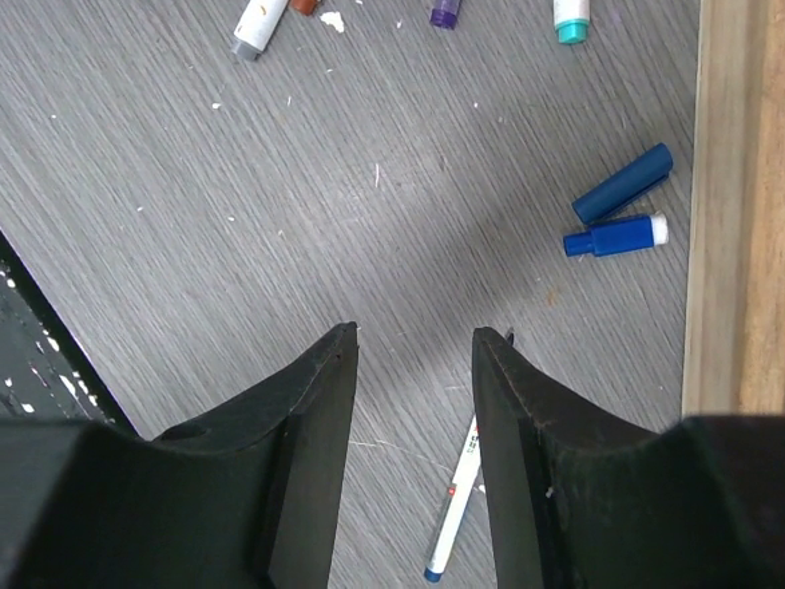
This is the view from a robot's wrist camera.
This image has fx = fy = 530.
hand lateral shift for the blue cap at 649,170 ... Right 3.6in
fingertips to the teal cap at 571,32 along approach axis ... 4.5in
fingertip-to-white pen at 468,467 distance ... 5.0in
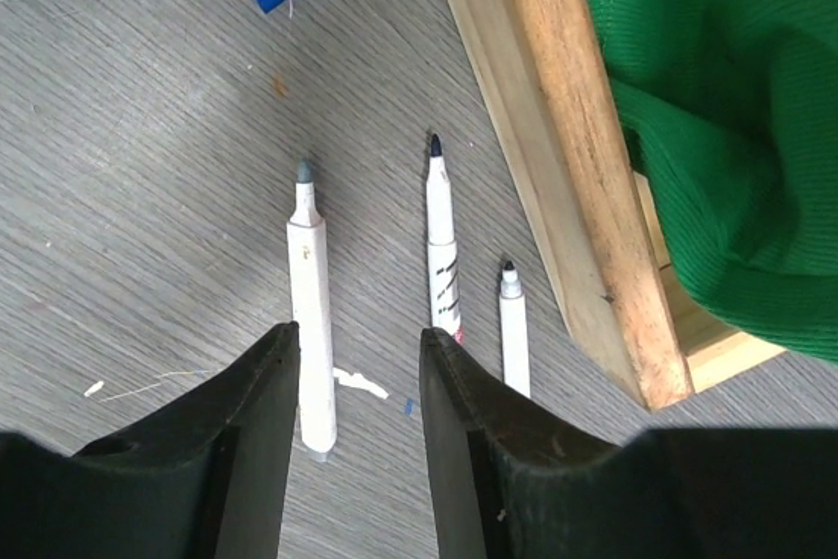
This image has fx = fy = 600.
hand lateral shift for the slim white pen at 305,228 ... Left 0.7in
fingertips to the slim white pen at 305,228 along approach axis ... 2.0in
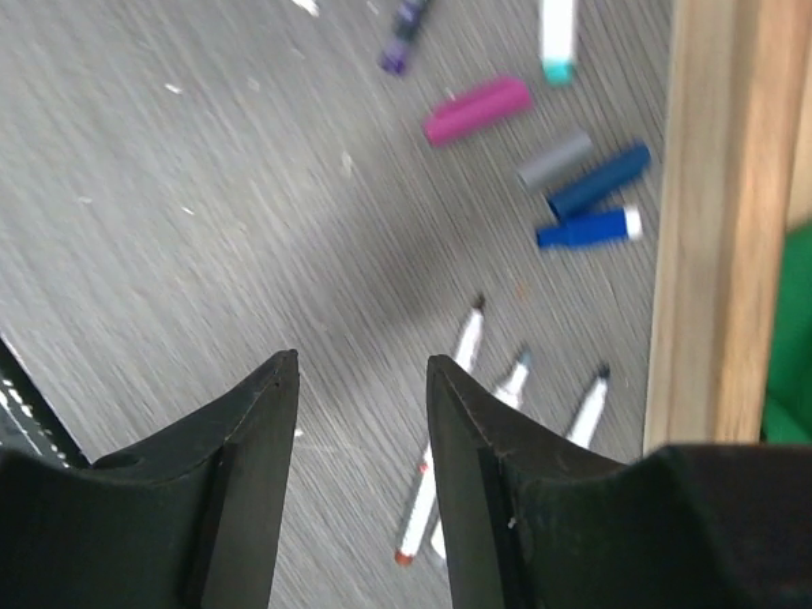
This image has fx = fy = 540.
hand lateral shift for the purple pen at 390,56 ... Right 0.4in
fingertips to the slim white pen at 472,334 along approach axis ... 2.2in
